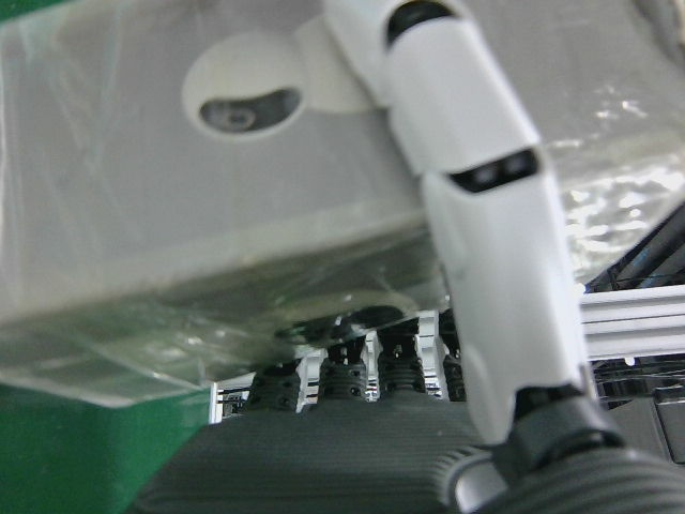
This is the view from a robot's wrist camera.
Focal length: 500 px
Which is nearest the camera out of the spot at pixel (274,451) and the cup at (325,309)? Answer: Not visible
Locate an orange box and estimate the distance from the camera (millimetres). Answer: Not in the image
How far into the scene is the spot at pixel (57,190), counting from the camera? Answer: About 169 mm
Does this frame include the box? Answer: Yes
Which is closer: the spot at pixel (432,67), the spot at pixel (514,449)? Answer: The spot at pixel (514,449)
